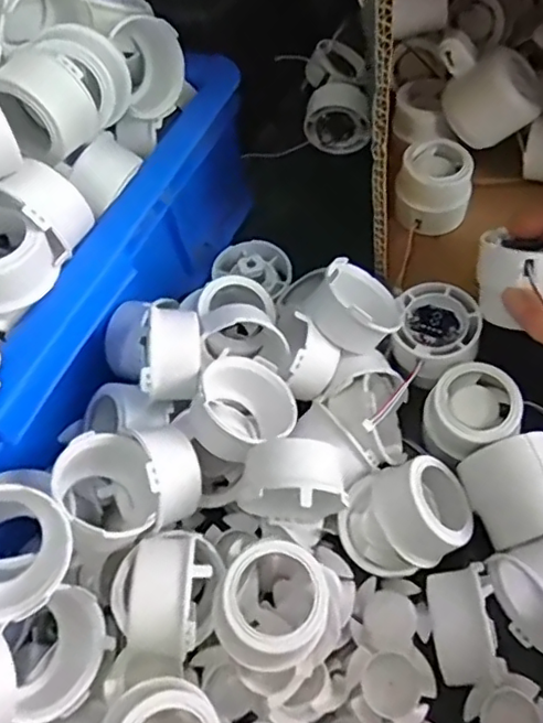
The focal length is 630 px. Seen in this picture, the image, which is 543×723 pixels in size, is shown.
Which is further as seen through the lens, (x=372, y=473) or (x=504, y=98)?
(x=504, y=98)

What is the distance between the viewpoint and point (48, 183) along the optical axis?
30.9cm

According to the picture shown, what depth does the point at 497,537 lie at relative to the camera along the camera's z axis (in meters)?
0.33

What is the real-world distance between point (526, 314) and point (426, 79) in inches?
9.24

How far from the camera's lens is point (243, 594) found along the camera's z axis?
1.053ft

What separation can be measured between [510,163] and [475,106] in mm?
68

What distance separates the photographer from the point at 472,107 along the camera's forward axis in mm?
415

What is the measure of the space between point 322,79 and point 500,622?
0.42 meters

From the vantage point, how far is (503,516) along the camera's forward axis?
330 mm

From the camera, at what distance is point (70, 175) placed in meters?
0.33

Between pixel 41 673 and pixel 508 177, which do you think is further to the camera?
pixel 508 177

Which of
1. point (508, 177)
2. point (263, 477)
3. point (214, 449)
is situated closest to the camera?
point (263, 477)

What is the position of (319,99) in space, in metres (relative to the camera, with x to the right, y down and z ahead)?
(0.037, -0.205, 0.476)

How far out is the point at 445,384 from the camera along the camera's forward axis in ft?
1.18

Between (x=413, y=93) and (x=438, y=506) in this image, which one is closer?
(x=438, y=506)

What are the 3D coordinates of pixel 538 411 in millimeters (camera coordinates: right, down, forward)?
(162, 30, 376)

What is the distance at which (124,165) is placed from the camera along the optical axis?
351 millimetres

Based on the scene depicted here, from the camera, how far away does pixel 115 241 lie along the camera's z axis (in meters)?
0.35

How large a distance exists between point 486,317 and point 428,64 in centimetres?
22.6

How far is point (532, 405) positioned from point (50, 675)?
0.29 m

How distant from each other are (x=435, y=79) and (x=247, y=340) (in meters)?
0.26

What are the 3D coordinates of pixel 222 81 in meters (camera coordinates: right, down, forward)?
(-0.031, -0.176, 0.384)

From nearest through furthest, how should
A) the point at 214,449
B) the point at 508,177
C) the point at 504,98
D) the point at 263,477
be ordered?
1. the point at 263,477
2. the point at 214,449
3. the point at 504,98
4. the point at 508,177
